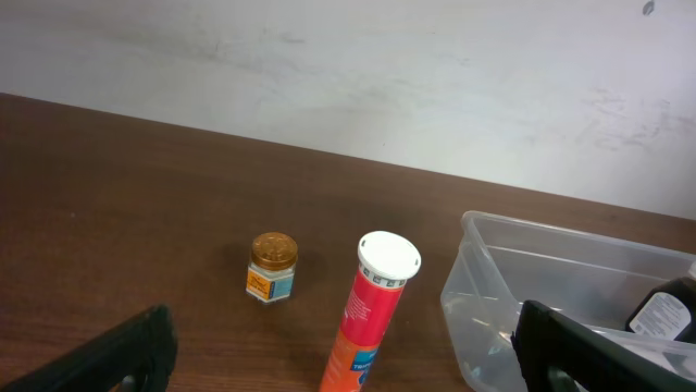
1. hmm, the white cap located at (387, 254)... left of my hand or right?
Right.
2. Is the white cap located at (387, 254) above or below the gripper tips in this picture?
Above.
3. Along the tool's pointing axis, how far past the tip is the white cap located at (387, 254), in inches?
3.2 in.
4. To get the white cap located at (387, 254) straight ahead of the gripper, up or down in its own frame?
Down.
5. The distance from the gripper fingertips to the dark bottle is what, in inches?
15.9 in.
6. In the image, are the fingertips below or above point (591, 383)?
Above.
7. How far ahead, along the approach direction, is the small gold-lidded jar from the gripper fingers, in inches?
7.2 in.
